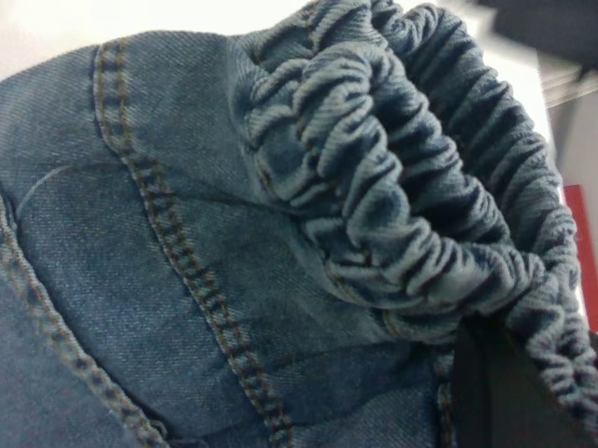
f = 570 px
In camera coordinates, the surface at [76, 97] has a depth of 0.149 metres.
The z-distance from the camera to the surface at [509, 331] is 0.120 metres.
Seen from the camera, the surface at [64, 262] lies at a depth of 0.157 metres.
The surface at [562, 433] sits 0.084 metres from the camera.
